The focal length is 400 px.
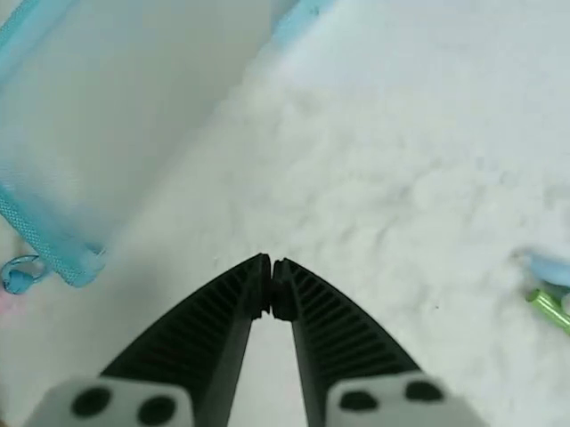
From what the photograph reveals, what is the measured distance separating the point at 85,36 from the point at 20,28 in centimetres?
3.9

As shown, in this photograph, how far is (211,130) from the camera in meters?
0.215

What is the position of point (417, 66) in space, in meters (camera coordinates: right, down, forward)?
(0.063, -0.076, 0.207)

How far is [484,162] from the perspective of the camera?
207 millimetres

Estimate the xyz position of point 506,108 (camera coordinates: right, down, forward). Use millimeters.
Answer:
(108, -53, 205)

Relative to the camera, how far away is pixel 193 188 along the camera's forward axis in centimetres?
21.7

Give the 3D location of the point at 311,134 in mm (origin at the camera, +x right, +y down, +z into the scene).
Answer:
(9, -42, 212)

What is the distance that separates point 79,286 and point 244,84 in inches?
5.61

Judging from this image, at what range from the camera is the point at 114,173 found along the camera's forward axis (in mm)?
219

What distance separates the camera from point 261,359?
0.705 feet

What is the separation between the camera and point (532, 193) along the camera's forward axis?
206mm

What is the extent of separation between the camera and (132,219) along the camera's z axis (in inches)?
8.62

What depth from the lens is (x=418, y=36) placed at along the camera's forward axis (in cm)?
20.7

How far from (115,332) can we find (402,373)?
0.185 meters

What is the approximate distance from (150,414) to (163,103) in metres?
0.179

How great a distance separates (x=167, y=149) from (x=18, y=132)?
8.5 cm

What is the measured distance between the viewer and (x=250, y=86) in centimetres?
21.3

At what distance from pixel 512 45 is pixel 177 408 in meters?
0.222
